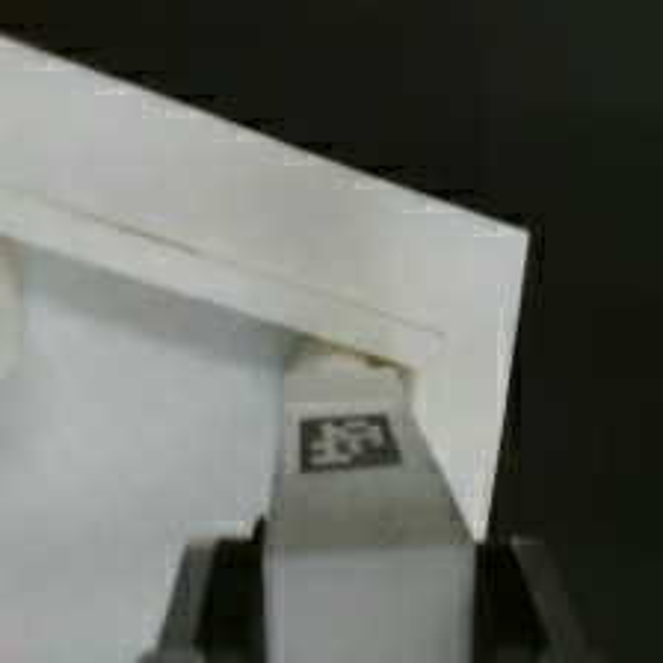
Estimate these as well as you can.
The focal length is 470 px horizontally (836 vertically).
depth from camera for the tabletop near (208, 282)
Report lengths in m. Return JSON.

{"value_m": 0.125}

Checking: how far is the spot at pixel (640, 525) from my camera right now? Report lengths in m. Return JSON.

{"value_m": 0.177}

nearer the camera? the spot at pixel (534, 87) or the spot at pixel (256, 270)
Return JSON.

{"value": "spot at pixel (256, 270)"}

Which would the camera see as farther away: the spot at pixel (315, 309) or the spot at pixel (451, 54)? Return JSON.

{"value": "spot at pixel (451, 54)"}

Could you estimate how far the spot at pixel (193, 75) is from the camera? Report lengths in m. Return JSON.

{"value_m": 0.144}

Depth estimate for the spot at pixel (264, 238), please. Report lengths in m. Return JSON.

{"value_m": 0.125}

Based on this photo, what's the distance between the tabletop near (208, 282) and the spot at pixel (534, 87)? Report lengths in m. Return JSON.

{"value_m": 0.110}

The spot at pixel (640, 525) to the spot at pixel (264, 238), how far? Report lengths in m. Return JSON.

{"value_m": 0.154}

